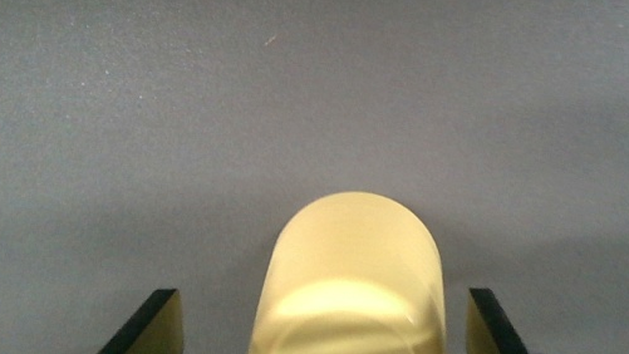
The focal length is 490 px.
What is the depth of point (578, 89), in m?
0.21
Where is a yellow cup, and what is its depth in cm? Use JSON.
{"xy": [347, 353], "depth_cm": 13.4}
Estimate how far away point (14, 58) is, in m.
0.21
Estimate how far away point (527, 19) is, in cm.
20.8
